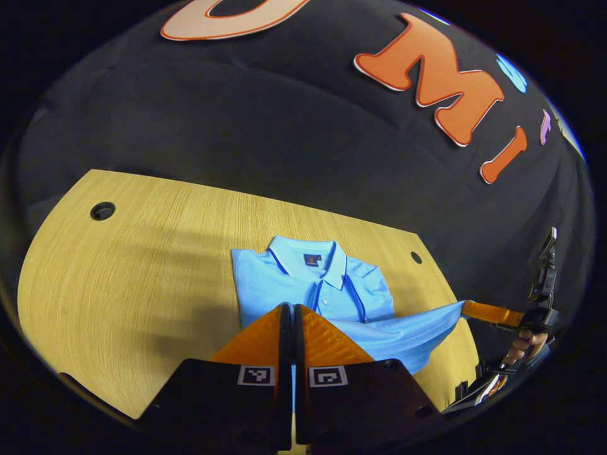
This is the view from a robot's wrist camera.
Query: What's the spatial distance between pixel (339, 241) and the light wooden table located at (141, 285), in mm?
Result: 423 millimetres
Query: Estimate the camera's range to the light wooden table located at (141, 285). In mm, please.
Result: 207 millimetres
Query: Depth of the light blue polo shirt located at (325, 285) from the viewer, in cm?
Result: 34.8 centimetres
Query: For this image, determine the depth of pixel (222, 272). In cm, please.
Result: 29.1 centimetres
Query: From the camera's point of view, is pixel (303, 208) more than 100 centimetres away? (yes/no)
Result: No
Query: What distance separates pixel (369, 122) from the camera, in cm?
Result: 32.9 centimetres
